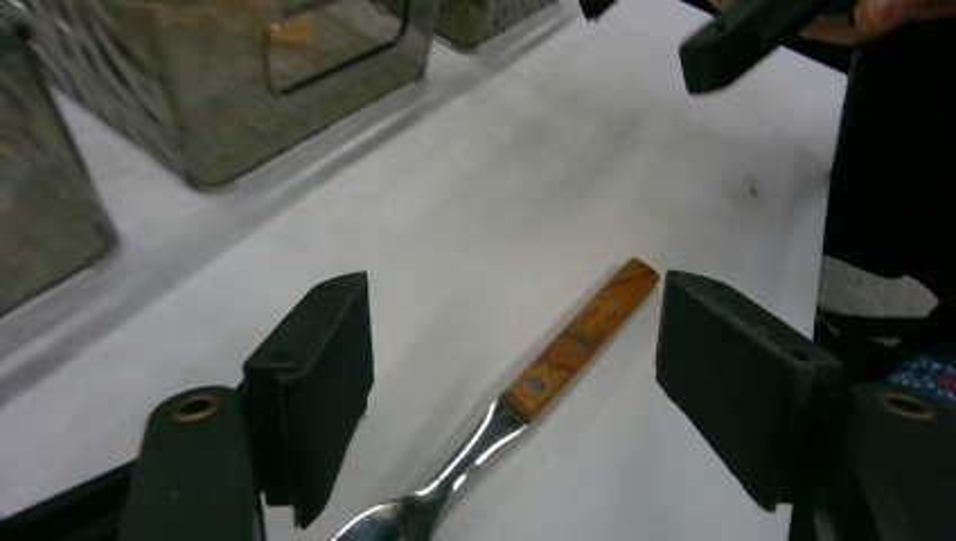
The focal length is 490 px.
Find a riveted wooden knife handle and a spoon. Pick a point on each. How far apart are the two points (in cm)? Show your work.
Riveted wooden knife handle: pixel (567, 355), depth ≈ 17.4 cm
Spoon: pixel (402, 517), depth ≈ 13.7 cm
Difference in the image plane ≈ 6.6 cm
Depth difference = 17.4 − 13.7 = 3.7 cm
Total distance = √(difference in the image plane² + depth difference²) = √(6.6² + 3.7²) = 7.6 cm
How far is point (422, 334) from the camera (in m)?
0.179
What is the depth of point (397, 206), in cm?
21.4
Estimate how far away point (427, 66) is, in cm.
28.9
